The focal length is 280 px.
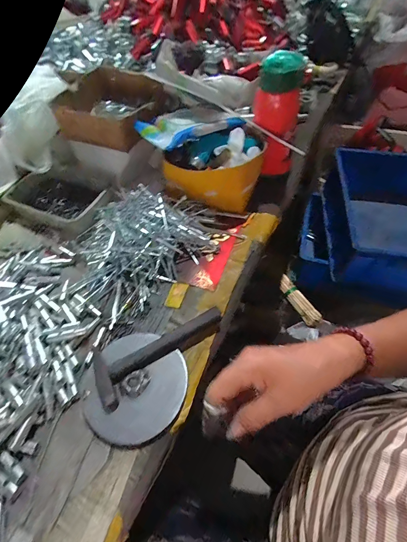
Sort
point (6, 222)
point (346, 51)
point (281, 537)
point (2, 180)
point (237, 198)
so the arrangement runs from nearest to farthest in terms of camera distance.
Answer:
1. point (281, 537)
2. point (237, 198)
3. point (6, 222)
4. point (2, 180)
5. point (346, 51)

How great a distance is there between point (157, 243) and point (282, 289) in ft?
1.535

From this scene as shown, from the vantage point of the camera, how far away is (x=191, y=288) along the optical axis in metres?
0.429

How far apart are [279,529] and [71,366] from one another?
1.107 feet

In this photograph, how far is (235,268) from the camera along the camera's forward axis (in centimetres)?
44.2

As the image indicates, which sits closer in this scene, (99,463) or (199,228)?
(99,463)

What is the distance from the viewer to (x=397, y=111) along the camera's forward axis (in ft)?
4.303

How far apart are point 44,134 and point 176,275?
1.285ft

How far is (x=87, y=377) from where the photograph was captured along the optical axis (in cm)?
35.1

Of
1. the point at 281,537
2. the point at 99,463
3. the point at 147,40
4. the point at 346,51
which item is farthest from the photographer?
the point at 346,51

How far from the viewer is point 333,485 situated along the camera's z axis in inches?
12.63

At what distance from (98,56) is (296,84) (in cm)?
66.7

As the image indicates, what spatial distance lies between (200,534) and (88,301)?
342 mm

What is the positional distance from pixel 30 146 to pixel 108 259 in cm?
29.4

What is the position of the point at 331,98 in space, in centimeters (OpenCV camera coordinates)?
(39.7, -53.3, 86.8)

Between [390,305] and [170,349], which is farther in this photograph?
[390,305]

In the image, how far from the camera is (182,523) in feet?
1.187

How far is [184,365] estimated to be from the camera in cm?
35.3

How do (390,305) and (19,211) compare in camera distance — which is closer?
(19,211)

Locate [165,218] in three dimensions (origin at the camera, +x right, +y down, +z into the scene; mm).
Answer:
(-62, -87, 463)

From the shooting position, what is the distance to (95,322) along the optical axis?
401 millimetres

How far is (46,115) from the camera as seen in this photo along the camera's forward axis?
0.531 metres

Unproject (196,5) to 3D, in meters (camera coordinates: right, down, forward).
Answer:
(-0.024, -0.872, 0.920)
